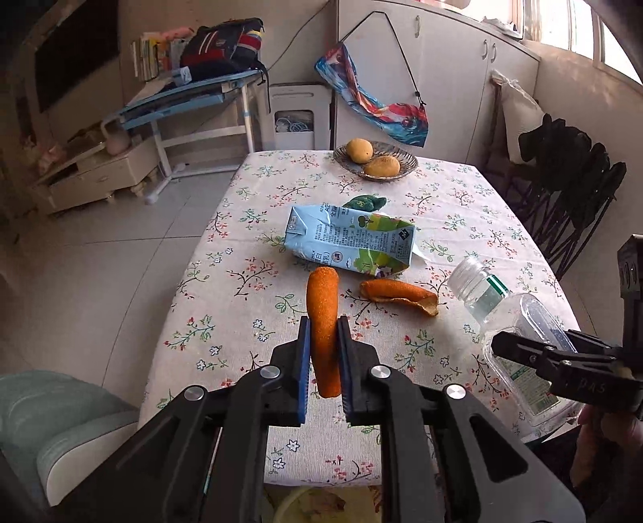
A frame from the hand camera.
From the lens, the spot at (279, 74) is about 107.3 cm away.
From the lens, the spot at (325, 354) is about 10.8 cm away.
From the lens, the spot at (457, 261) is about 26.7 cm away.
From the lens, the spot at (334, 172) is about 40.0 cm away.
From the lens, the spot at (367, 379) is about 7.8 cm away.
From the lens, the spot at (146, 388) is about 15.7 cm away.
